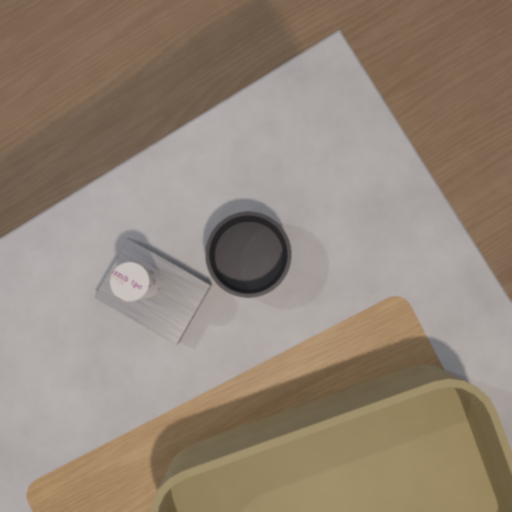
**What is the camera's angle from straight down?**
2 degrees

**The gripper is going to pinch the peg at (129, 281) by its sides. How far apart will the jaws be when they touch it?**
2.7 cm

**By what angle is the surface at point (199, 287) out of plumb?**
90 degrees

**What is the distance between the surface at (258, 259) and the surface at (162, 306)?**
8.5 cm

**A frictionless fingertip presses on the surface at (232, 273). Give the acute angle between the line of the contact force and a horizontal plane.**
90 degrees

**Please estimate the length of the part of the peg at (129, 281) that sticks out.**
5.8 cm

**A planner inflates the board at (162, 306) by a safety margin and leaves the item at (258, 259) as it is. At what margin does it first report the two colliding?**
0.7 cm

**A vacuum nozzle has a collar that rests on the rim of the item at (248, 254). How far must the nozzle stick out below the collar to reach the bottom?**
2.9 cm

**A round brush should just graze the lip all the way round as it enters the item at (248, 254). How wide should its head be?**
5.9 cm

